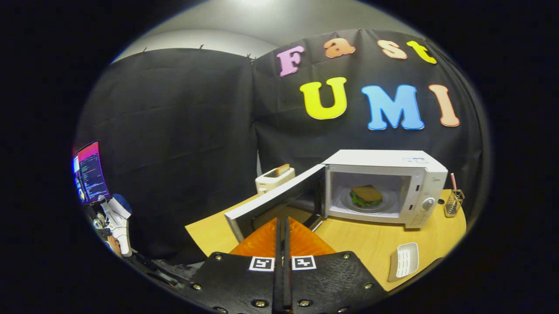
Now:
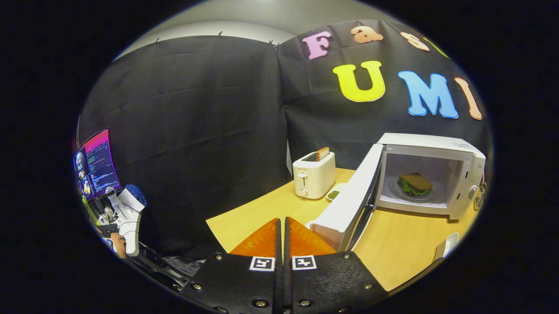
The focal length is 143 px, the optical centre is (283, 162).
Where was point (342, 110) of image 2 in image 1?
[306, 127]
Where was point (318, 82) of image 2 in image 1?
[286, 100]
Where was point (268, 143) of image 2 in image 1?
[239, 157]
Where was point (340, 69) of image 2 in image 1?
[307, 87]
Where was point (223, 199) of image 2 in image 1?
[199, 209]
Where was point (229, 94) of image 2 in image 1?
[204, 112]
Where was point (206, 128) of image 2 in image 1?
[183, 144]
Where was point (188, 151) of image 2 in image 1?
[167, 165]
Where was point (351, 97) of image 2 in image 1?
[314, 115]
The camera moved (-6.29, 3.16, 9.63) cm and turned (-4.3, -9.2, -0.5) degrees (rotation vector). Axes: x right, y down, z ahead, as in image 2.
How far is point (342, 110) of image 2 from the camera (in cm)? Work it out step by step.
In image 1: (306, 127)
Lens distortion: too large to triangulate
Estimated depth ~ 79.0 cm
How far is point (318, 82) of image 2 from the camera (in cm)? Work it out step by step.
In image 1: (286, 100)
Lens distortion: too large to triangulate
Estimated depth ~ 83.3 cm
